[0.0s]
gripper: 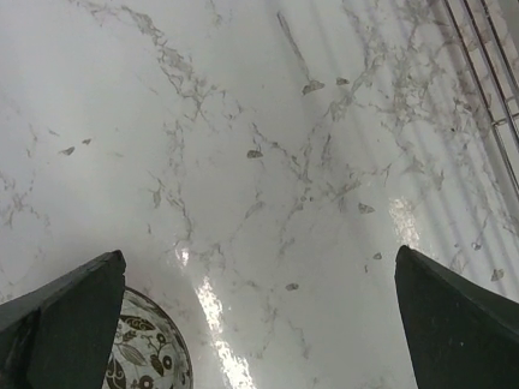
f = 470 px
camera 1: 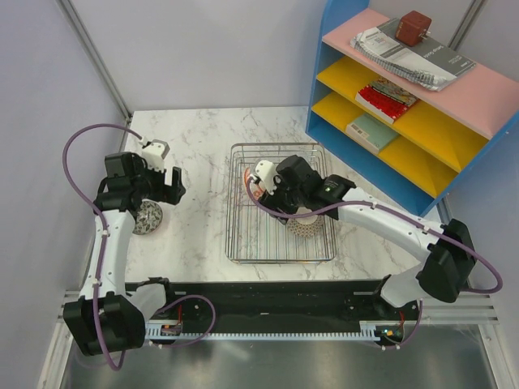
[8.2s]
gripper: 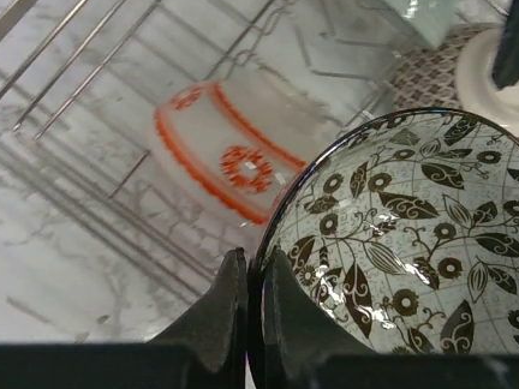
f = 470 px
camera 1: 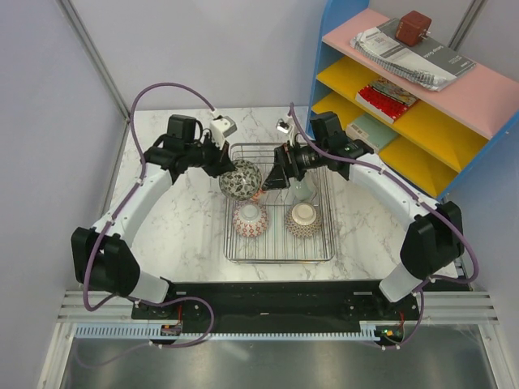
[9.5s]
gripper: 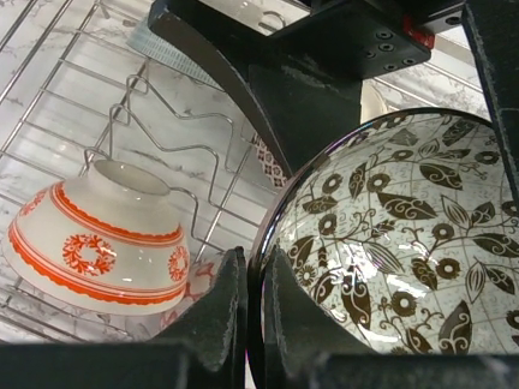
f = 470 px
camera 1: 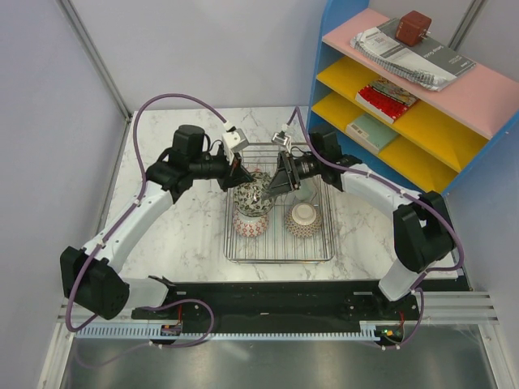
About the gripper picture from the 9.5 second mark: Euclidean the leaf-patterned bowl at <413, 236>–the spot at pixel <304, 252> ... 4.8cm
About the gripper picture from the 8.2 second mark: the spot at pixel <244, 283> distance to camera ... 11.4cm
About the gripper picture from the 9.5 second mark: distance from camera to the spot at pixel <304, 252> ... 17.0cm
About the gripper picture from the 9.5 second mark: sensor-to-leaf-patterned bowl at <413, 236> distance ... 18.6cm
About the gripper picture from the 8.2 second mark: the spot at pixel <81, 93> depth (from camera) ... 34.5cm
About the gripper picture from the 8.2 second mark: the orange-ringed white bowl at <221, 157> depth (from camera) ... 22.4cm
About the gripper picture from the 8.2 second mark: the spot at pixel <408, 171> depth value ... 17.3cm
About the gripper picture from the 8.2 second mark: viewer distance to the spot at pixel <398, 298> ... 18.9cm
